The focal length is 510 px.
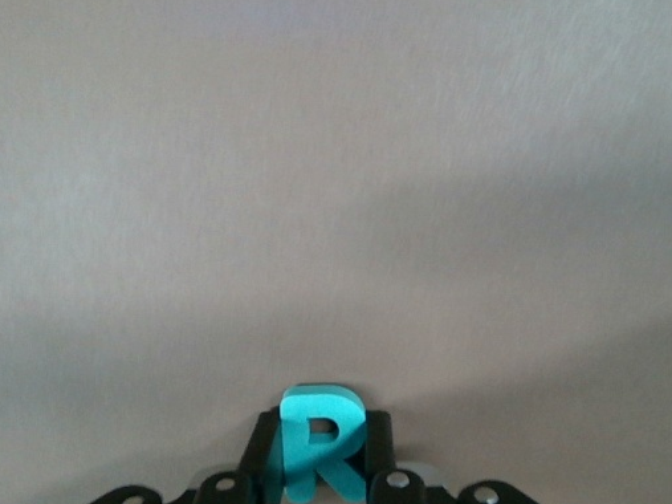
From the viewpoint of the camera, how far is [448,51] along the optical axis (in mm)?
149

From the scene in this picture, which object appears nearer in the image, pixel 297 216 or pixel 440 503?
pixel 440 503

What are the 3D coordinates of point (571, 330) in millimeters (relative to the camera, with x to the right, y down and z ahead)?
(72, 24, 153)

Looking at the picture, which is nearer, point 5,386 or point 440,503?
point 440,503

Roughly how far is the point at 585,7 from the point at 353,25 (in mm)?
68

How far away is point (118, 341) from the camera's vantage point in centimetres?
16.3

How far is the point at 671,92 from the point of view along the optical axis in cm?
14.5

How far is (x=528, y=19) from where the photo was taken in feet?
0.48

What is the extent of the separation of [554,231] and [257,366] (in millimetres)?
100

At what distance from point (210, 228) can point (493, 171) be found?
8.7 centimetres

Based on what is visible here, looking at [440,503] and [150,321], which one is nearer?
[440,503]

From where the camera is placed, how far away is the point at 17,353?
0.542 feet

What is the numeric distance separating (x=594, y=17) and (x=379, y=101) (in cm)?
6.7

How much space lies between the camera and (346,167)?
0.15m

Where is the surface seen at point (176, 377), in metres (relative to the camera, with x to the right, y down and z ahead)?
(-0.050, 0.039, 0.163)

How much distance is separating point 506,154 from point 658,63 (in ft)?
0.17

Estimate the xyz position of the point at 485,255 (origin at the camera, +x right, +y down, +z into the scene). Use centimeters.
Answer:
(4.5, 0.1, 15.3)

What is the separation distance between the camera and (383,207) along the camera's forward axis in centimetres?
15.4

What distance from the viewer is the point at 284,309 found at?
0.520ft

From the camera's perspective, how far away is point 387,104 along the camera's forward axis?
0.495 feet

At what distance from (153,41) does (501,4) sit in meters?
0.10
